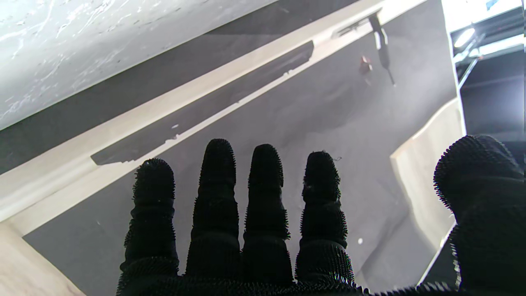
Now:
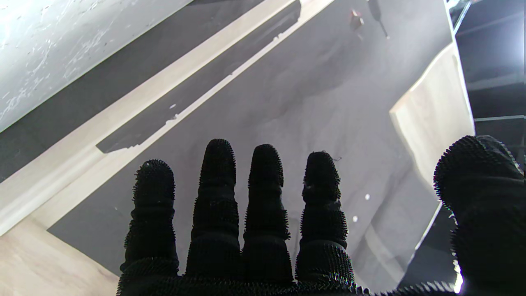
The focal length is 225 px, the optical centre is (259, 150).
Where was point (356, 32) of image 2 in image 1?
[364, 77]
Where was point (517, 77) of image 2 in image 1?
[518, 135]
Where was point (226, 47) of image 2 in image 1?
[236, 76]
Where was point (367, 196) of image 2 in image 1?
[360, 240]
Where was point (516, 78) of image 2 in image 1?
[517, 136]
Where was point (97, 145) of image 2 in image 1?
[92, 156]
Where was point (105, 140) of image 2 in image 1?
[101, 152]
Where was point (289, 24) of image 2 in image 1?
[300, 62]
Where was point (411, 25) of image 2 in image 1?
[418, 76]
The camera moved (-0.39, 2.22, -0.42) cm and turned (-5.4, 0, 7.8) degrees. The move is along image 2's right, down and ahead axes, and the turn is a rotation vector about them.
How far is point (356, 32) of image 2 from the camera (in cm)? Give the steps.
Same point in image 1: (364, 77)
Lens distortion: small
Without the rotation = (364, 77) rotated by (5.4, 0, -7.8) degrees = (355, 38)
Parallax in y = 38 - 32 = 6 px, too small to triangulate
Depth: about 70.4 cm
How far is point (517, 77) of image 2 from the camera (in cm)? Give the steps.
Same point in image 1: (518, 135)
Lens distortion: too large to triangulate
Depth: about 252.4 cm
